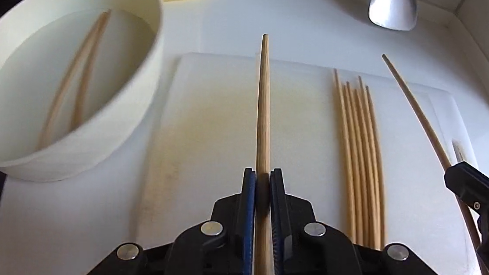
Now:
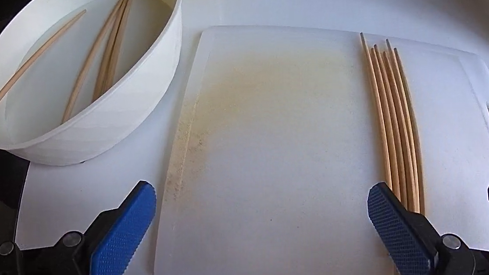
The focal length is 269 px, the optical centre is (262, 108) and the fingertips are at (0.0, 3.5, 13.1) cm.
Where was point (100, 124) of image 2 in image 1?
[80, 150]
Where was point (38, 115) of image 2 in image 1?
[16, 129]
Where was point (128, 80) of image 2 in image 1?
[109, 108]
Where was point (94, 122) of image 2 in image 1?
[74, 147]
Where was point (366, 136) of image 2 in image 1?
[333, 175]
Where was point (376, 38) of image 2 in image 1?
[349, 75]
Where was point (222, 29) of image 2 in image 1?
[200, 56]
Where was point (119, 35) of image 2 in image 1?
[99, 52]
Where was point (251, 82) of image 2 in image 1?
[225, 114]
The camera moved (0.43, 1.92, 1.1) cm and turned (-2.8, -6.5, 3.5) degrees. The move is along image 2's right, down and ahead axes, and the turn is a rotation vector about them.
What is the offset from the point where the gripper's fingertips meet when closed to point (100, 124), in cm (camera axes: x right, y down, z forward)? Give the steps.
Same point in image 1: (80, 150)
Lens distortion: too large to triangulate
Estimated depth: about 18.3 cm
Right of the camera: about -12.6 cm
Down from the camera: about 1.2 cm
From the fingertips = (right, down, depth) - fingertips = (-12.6, 1.2, 18.3) - (0.0, 3.5, 13.1) = (-12.6, -2.3, 5.2) cm
If I closed now, would that point be between the fingertips? no
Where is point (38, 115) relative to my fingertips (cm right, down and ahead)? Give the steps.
Same point in image 1: (16, 129)
Lens distortion: too large to triangulate
Estimated depth: about 22.4 cm
Right of the camera: about -25.1 cm
Down from the camera: about 0.8 cm
From the fingertips = (right, down, depth) - fingertips = (-25.1, 0.8, 22.4) - (0.0, 3.5, 13.1) = (-25.1, -2.7, 9.3) cm
If I closed now, would that point be between the fingertips? no
